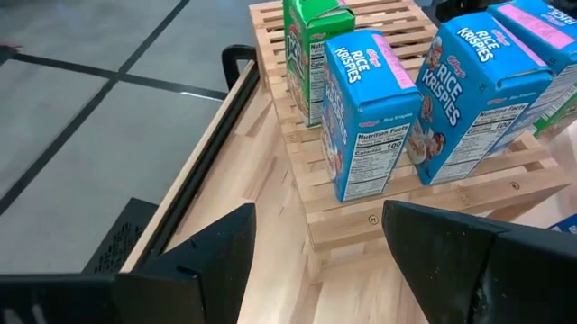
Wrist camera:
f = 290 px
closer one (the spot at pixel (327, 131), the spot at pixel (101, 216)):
spot at pixel (327, 131)
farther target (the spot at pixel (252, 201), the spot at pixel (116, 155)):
spot at pixel (116, 155)
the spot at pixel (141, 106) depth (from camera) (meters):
1.7
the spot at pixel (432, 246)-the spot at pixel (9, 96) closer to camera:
spot at pixel (432, 246)
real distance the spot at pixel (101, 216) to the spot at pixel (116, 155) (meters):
0.3
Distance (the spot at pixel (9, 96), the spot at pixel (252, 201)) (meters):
2.2
